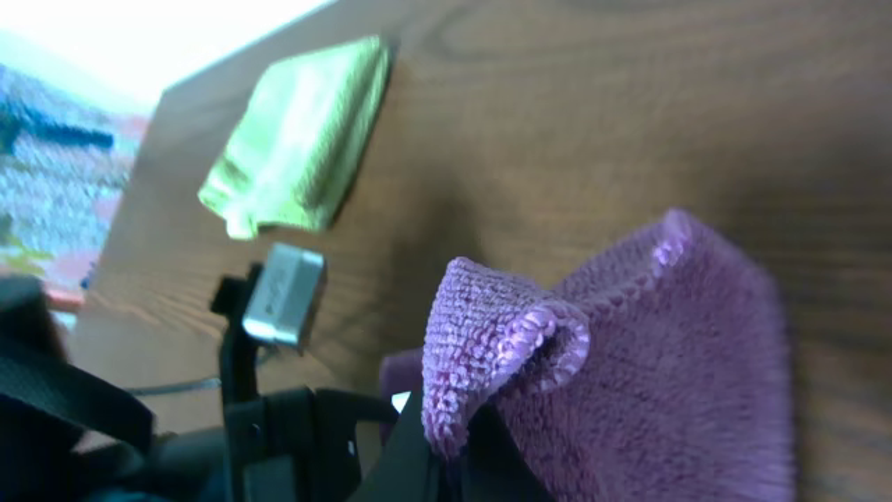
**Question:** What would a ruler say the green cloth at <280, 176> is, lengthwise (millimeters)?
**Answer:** 184 mm

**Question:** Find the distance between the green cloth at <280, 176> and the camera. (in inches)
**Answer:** 13.2 in

